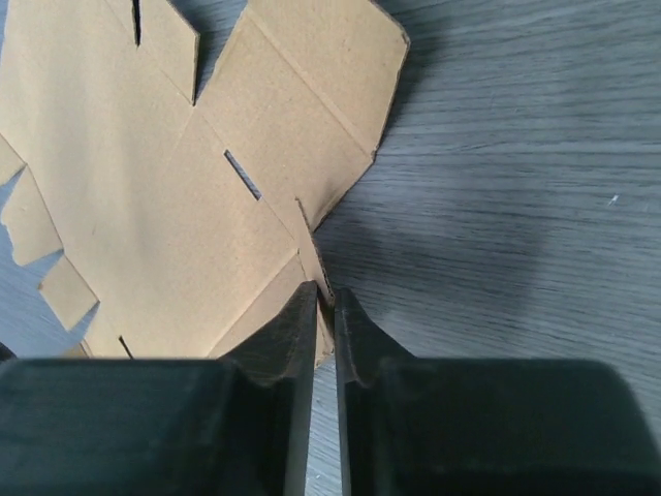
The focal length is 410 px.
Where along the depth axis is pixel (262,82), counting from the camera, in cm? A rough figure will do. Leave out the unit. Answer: 17
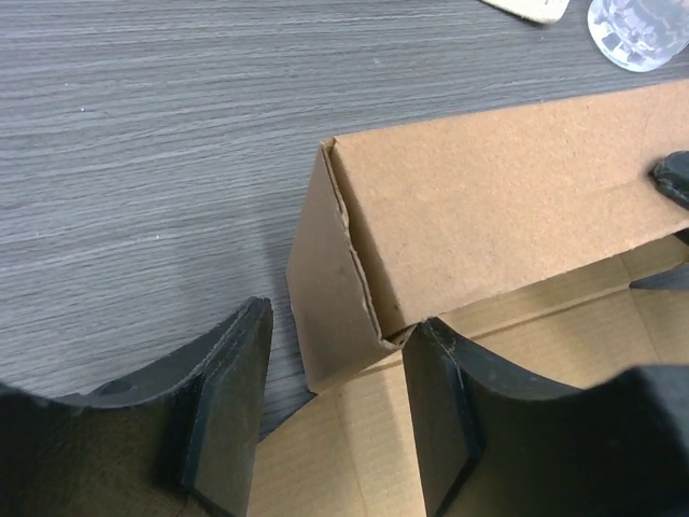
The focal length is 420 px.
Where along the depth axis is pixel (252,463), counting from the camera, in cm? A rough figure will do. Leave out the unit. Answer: 12
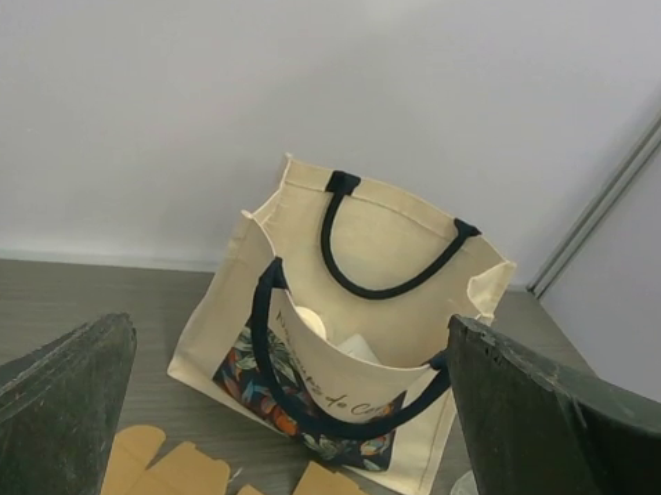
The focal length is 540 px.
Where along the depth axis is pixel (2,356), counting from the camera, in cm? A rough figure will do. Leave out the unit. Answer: 56
